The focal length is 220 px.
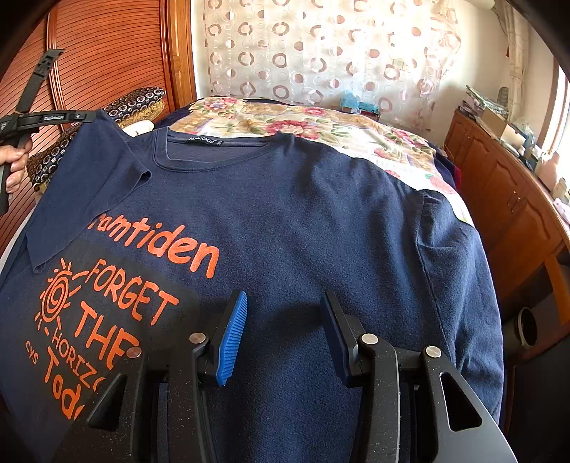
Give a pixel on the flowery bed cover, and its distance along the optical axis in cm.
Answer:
(321, 125), 96.2 cm

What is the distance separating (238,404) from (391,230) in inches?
6.60

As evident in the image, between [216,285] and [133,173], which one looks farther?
[133,173]

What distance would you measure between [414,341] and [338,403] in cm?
5.9

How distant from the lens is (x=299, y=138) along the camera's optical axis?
251 mm

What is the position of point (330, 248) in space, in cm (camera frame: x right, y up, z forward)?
(3.4, -0.5, 15.8)

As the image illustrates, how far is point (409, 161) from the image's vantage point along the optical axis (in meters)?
0.799

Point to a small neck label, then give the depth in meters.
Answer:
(203, 139), 0.268 meters

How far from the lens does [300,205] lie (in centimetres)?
18.6

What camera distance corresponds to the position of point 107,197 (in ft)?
0.641

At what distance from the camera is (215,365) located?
0.218ft

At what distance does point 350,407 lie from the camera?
3.50 inches

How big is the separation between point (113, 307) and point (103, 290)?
0.022m

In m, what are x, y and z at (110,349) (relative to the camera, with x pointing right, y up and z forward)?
(-0.115, -0.071, 0.099)

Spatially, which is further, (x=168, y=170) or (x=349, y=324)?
(x=168, y=170)

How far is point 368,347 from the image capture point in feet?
0.238

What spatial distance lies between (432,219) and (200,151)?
0.898 ft

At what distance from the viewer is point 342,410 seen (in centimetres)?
8.8

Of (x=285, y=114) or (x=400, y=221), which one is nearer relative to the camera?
(x=400, y=221)
